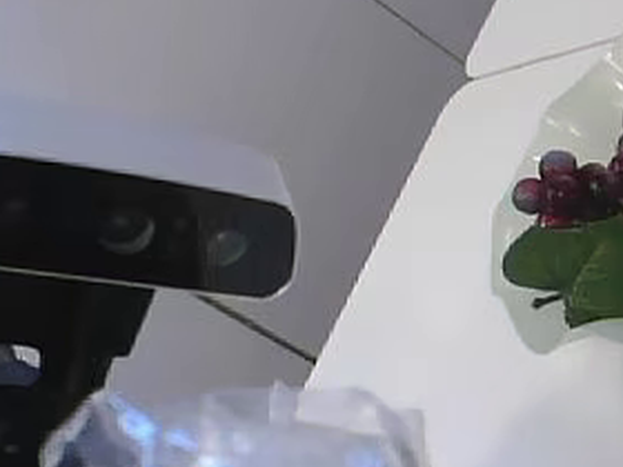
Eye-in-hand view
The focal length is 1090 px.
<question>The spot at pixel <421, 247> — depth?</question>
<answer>It's 32.6 in away.</answer>
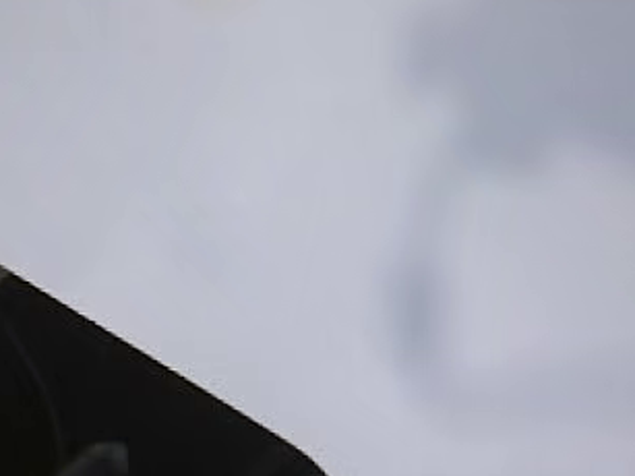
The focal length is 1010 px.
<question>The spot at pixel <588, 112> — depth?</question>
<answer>It's 11.4 in away.</answer>
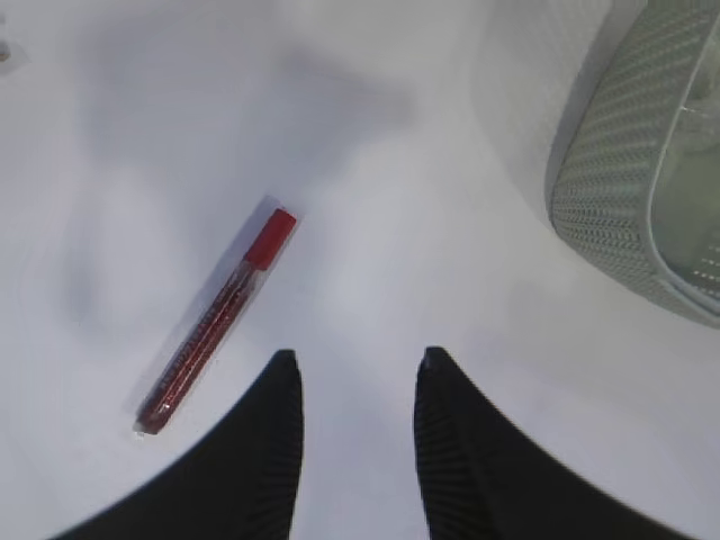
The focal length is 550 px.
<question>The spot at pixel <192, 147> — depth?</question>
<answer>It's 11.2 in away.</answer>
